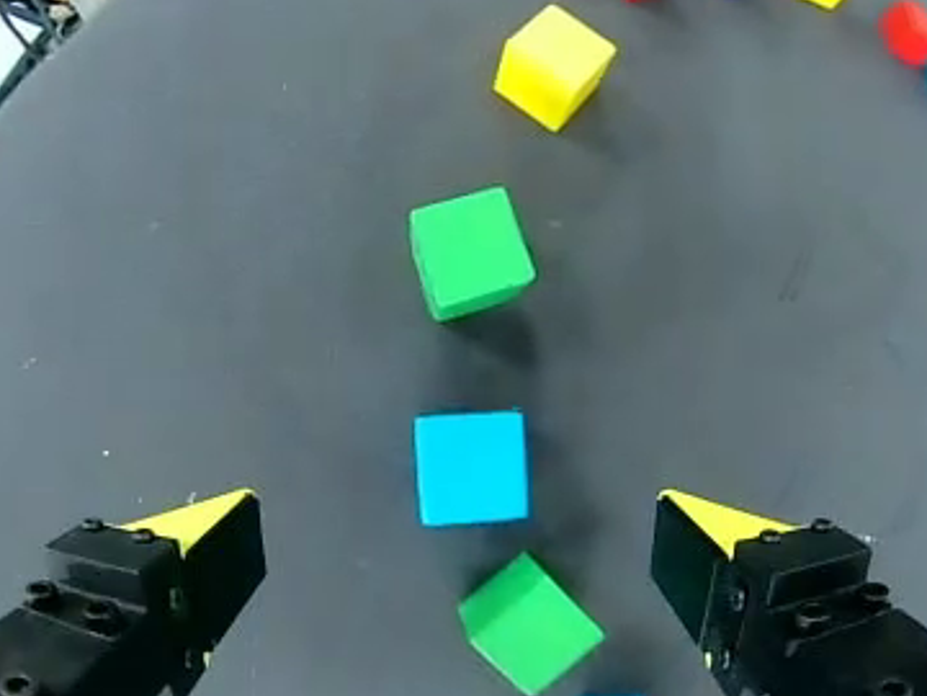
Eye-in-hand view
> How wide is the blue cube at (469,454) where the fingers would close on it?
3.0 centimeters
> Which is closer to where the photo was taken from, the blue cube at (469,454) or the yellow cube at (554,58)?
The blue cube
